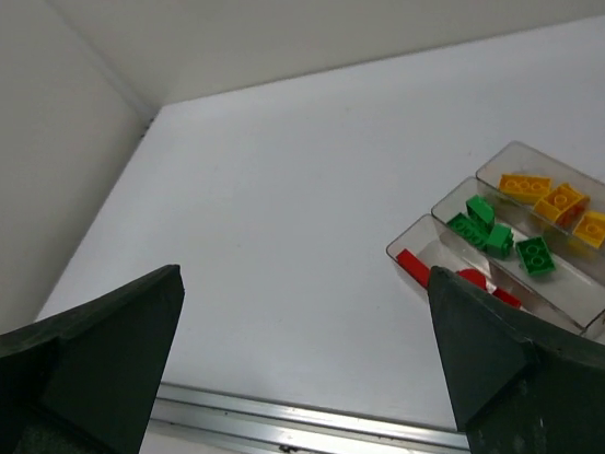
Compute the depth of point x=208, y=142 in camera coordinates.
97.9 cm.
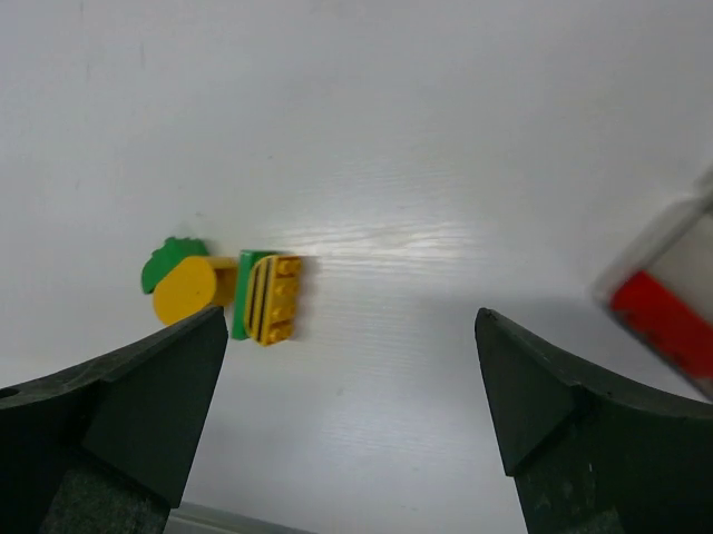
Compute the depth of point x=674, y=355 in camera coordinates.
21.8 cm.
